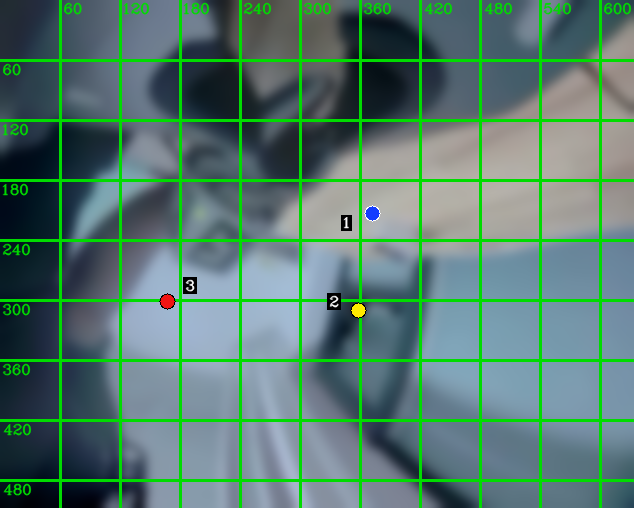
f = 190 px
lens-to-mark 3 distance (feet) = 7.2
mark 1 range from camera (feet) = 1.6
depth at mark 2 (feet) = 6.4
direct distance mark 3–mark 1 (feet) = 9.6
